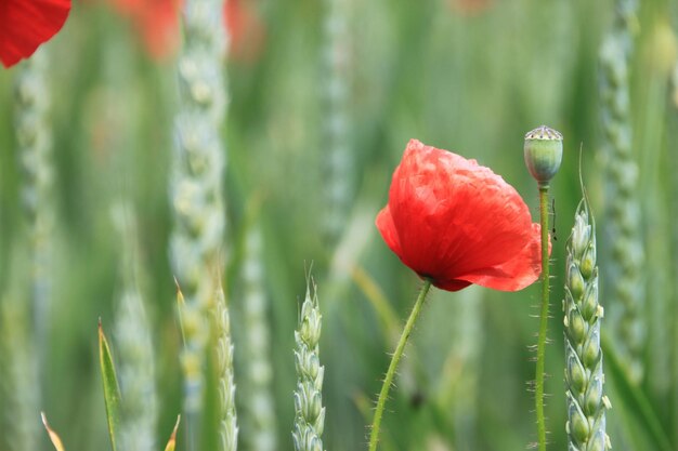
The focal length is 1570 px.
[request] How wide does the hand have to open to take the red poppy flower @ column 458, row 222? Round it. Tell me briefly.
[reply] About 2 inches, judging by the image.
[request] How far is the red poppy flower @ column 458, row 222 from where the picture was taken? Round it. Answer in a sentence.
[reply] It's about 19 inches away.
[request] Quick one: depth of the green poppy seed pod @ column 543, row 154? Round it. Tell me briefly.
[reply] Depth: 18 inches.
